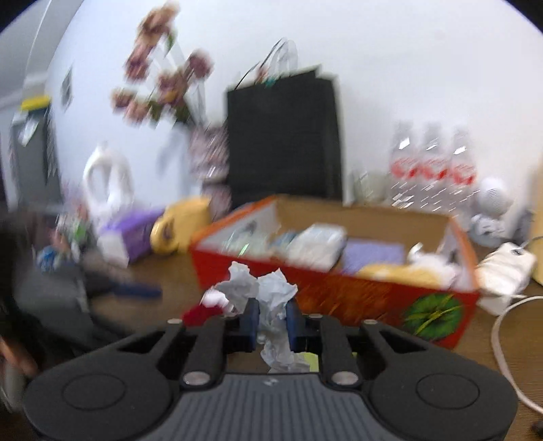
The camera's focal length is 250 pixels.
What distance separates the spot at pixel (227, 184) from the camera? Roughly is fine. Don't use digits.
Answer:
sixty-four centimetres
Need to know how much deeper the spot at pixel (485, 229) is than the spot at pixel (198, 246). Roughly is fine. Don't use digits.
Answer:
eight centimetres
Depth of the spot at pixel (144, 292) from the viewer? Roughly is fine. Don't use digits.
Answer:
twenty-four centimetres
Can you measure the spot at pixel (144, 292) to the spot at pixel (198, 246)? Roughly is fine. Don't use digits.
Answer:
nine centimetres
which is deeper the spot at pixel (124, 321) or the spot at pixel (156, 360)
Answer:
the spot at pixel (124, 321)
